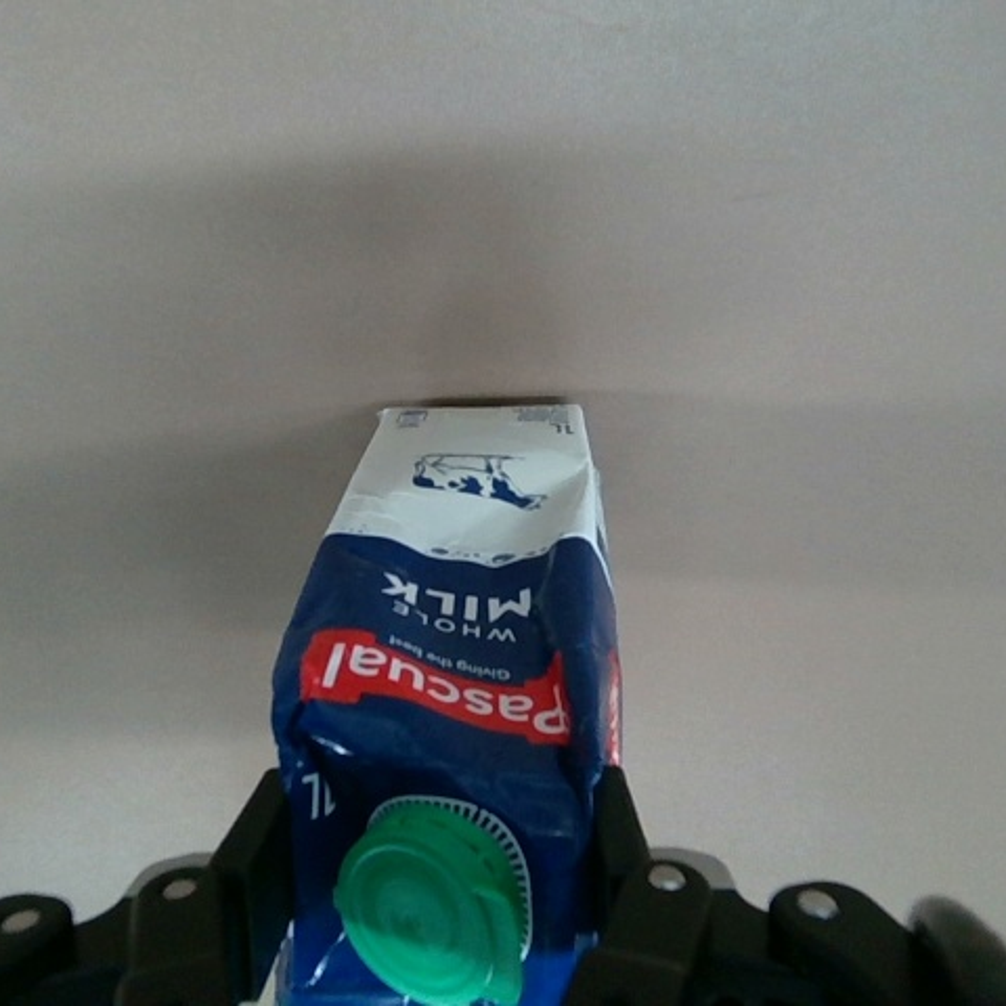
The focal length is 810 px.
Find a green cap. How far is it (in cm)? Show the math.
Location: (430, 895)
Edge pixels: (336, 902), (527, 902)
Apparent size = 527 - 336 = 191 px
Real size ≈ 3.2 cm
Distance from the camera = focal length × real size / apparent size = 810 × 3.2 / 191 = 13.6 cm
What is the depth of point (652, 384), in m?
0.306
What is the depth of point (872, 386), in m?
0.302
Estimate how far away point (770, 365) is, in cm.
30.0
